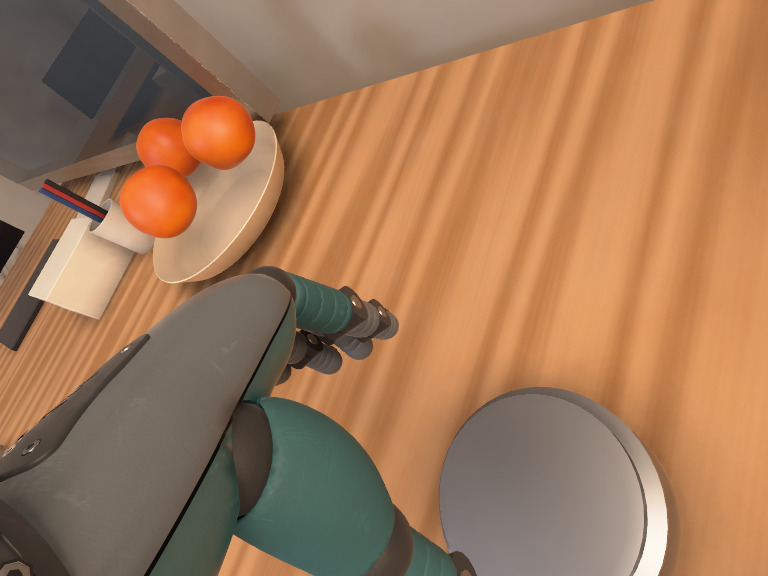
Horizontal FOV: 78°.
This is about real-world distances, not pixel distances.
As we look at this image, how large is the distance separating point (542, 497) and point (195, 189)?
0.696 metres

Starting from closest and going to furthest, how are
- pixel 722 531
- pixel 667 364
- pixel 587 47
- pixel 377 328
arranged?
pixel 377 328 < pixel 722 531 < pixel 667 364 < pixel 587 47

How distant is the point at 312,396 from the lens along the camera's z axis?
0.449 m

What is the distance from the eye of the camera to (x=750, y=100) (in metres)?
0.320

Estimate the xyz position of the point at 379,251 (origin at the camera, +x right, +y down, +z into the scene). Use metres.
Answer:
(-0.005, -0.037, 0.479)

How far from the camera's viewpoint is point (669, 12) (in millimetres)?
391

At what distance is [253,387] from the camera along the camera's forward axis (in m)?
0.102

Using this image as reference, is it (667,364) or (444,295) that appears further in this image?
(444,295)

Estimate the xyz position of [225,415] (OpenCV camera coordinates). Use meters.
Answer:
(-0.030, 0.024, 0.090)

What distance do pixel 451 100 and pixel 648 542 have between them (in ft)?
1.447

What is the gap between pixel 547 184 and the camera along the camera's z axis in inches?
15.38

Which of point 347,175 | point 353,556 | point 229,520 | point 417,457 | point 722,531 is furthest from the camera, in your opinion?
point 347,175

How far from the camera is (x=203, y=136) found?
54.0 cm

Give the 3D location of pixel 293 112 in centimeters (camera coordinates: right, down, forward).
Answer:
(-14.0, -27.1, 73.3)

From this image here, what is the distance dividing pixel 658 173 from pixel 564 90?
0.433 feet

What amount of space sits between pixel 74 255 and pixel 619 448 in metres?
0.878

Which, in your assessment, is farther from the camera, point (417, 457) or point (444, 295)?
point (444, 295)

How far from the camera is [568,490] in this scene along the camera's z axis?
0.221 m

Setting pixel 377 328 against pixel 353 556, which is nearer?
pixel 353 556

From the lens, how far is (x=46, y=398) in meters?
0.840

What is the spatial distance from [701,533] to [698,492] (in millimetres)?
20

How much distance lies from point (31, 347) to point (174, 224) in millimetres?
708

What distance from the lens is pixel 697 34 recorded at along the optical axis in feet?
1.201
